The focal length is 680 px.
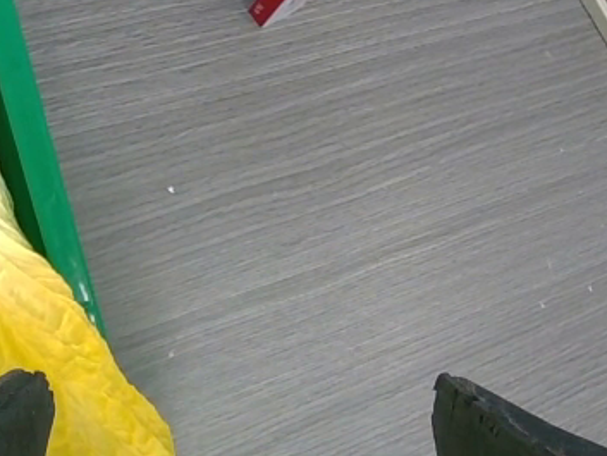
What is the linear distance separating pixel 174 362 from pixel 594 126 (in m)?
0.269

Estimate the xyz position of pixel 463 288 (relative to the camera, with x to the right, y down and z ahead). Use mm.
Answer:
(82, 32, 355)

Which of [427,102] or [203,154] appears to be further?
[427,102]

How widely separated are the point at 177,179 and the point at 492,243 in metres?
0.170

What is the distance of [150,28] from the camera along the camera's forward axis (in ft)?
1.007

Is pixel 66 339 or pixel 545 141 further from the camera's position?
pixel 545 141

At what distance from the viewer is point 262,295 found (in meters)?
0.313

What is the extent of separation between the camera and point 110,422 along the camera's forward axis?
186 millimetres

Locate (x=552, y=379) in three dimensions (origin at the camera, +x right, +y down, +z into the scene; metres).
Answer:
(0.136, 0.083, 0.372)

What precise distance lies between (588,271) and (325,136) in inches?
6.77

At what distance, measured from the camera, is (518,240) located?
1.217 ft

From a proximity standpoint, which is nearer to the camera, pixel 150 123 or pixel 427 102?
pixel 150 123

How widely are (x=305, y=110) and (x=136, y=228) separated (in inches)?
3.90

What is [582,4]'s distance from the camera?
402mm

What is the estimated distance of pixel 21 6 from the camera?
0.287m

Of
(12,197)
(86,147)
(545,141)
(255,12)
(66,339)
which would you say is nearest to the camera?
(66,339)

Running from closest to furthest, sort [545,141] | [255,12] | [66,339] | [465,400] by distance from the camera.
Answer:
[465,400], [66,339], [255,12], [545,141]

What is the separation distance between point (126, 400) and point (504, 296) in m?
0.233

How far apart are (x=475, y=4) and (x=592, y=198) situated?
125 millimetres

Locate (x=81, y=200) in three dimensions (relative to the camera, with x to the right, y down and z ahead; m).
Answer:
(-0.095, -0.012, 0.287)

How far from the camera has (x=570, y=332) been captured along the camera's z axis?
14.91 inches

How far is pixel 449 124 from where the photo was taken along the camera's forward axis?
362 millimetres

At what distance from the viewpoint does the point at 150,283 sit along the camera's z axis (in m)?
0.294
